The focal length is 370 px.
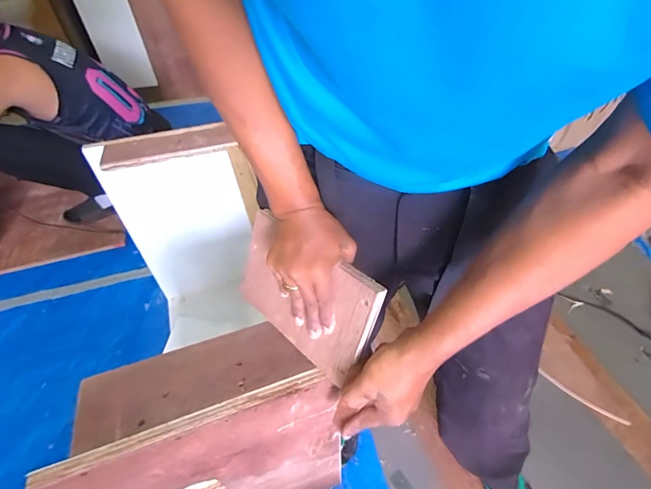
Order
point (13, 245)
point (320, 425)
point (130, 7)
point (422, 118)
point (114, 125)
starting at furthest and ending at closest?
point (130, 7)
point (13, 245)
point (114, 125)
point (320, 425)
point (422, 118)

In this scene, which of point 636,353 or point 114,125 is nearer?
point 636,353

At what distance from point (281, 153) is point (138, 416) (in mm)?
360

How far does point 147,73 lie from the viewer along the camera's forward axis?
219.4 centimetres

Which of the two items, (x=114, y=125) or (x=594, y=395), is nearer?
(x=594, y=395)

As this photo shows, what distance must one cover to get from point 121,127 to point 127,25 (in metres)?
1.044

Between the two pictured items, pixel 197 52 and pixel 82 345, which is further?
pixel 82 345

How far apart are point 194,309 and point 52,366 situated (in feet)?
1.413

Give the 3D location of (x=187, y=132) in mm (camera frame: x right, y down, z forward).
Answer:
(-324, -266, 884)

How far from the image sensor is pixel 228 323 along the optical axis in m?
1.247

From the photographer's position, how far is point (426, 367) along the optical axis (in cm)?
37.7

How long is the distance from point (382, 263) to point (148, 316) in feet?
3.400

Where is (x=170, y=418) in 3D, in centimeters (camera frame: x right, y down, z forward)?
(-18.5, 20.9, 45.0)

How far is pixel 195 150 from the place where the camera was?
2.775 feet

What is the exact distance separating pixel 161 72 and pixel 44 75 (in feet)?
3.634

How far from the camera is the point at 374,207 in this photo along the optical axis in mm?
441

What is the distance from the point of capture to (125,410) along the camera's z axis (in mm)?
459

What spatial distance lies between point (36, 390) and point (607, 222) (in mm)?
1426

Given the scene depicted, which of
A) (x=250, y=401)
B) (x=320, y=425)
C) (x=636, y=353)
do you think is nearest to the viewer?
(x=250, y=401)

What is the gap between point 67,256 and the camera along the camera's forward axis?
1.502 m

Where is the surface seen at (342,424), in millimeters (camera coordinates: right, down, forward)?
(23, 223, 454)

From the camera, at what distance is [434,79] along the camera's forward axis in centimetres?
20.1

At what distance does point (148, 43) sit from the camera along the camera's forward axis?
2.112 m
